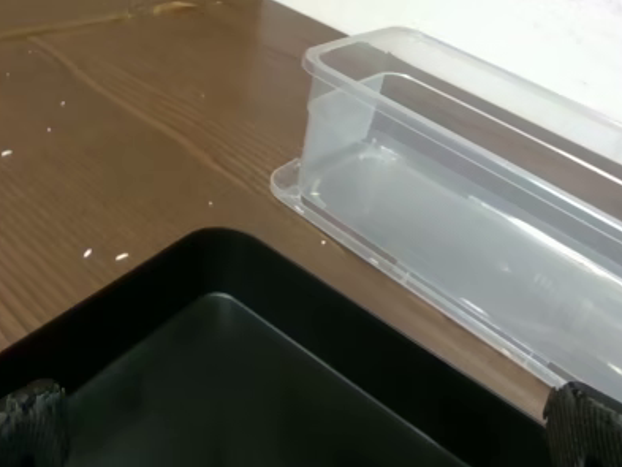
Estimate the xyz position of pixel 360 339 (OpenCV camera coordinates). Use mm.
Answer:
(23, 50, 244)

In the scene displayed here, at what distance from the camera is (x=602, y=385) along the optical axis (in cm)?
27.8

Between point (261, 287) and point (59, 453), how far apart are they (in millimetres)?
177

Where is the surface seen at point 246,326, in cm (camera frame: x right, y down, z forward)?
(-3.4, 4.9, 27.0)

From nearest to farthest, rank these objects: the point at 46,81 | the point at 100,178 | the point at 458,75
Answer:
the point at 100,178 < the point at 458,75 < the point at 46,81

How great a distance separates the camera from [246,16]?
0.612 metres

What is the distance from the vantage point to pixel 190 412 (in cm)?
22.9

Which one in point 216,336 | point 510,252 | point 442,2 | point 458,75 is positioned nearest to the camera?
point 216,336

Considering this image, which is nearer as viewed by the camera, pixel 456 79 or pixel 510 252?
pixel 510 252

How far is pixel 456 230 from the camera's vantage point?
0.296m

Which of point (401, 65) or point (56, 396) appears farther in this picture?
point (401, 65)

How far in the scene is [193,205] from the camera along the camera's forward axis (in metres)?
0.337

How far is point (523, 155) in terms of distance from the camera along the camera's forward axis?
0.365 meters

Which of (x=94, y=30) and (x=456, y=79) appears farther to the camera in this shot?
(x=94, y=30)

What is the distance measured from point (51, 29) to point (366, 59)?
33.2cm

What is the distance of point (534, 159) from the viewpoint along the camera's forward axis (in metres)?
0.362

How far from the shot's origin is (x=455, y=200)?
0.287 meters

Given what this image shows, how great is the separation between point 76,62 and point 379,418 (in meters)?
0.397

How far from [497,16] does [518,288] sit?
347 mm

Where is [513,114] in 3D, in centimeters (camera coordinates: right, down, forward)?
(14.1, -8.3, 35.8)

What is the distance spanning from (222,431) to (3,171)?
226 millimetres

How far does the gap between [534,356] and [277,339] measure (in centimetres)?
14.6

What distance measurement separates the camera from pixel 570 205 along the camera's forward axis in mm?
246
